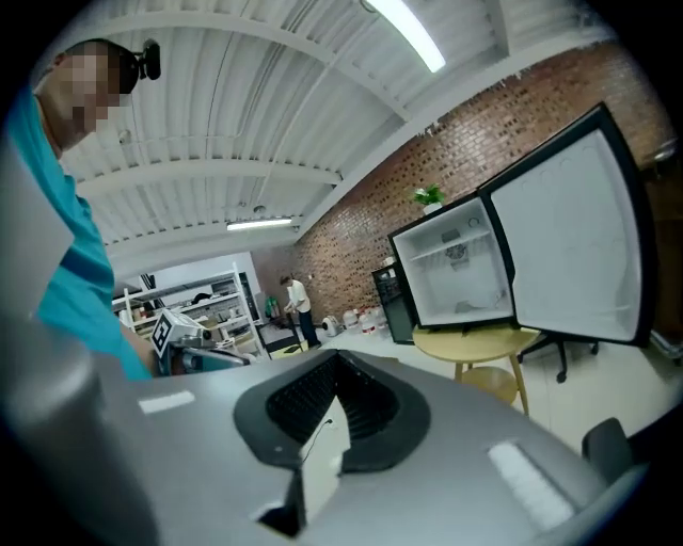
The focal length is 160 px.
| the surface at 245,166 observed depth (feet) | 5.9 |
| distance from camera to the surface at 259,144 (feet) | 5.4 |
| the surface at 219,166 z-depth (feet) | 5.2 |
